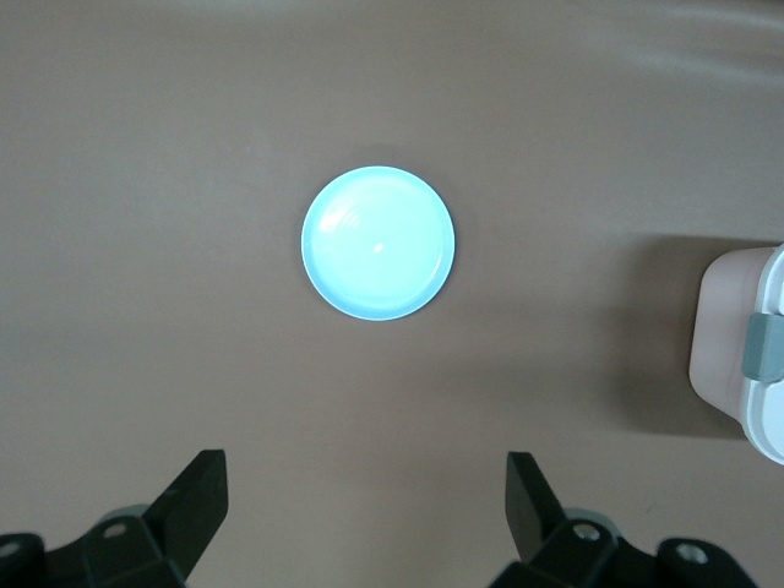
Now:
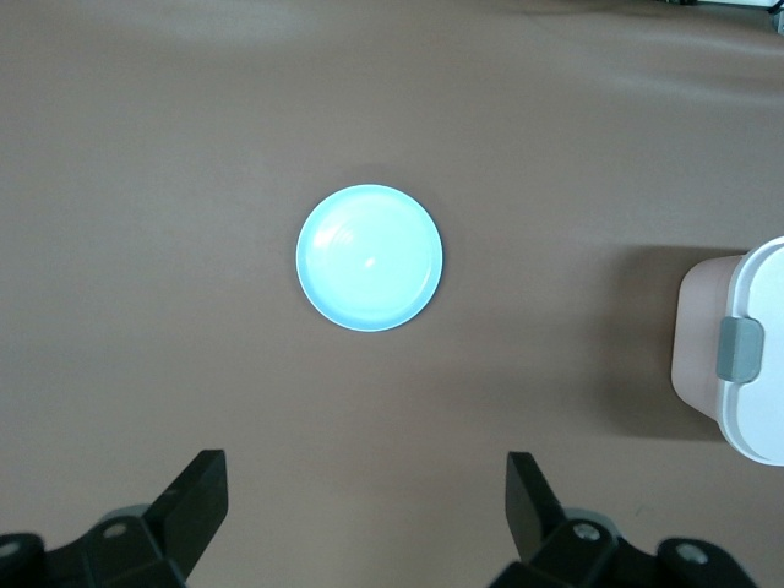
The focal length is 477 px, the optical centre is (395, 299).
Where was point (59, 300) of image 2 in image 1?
[55, 283]
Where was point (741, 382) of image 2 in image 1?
[769, 382]
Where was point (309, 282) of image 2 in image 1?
[314, 268]
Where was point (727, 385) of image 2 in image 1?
[752, 384]
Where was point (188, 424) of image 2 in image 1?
[188, 412]
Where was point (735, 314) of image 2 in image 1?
[765, 310]
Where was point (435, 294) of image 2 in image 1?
[446, 282]
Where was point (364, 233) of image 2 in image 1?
[372, 217]
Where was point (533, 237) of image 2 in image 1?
[549, 224]
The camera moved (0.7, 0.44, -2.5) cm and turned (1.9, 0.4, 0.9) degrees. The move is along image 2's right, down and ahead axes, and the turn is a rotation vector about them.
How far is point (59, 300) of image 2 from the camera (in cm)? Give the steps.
In image 1: (55, 283)
Lens distortion: small
Without the rotation = (55, 283) rotated by (-1.9, -0.4, -0.9) degrees = (50, 304)
Parallax in x = 50 - 59 = -9 px, too small to triangulate
Estimated depth ≈ 62.4 cm
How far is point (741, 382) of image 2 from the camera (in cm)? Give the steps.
In image 1: (769, 382)
Lens distortion: small
Without the rotation = (769, 382) rotated by (-1.9, -0.4, -0.9) degrees = (767, 392)
Parallax in x = 767 - 741 = 26 px
Pixels from centre = 767 - 395 = 372 px
Depth = (focal length * move right - pixels from centre * move ahead) / parallax = (477 * 0.7 - 372 * (-2.5)) / 26 = (333.9 - (-930)) / 26 = 1263.9 / 26 = 48.6 cm
